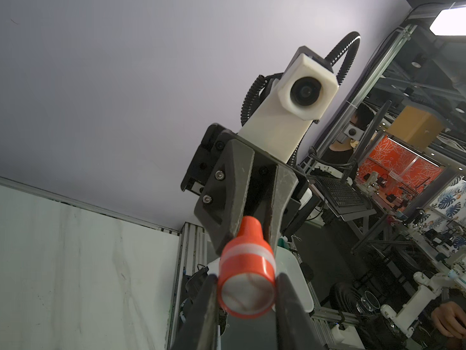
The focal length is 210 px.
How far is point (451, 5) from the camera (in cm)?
48.0
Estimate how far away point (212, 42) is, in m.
0.566
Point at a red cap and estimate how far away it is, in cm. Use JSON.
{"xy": [246, 280], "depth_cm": 8.3}
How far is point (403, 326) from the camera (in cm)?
82.6
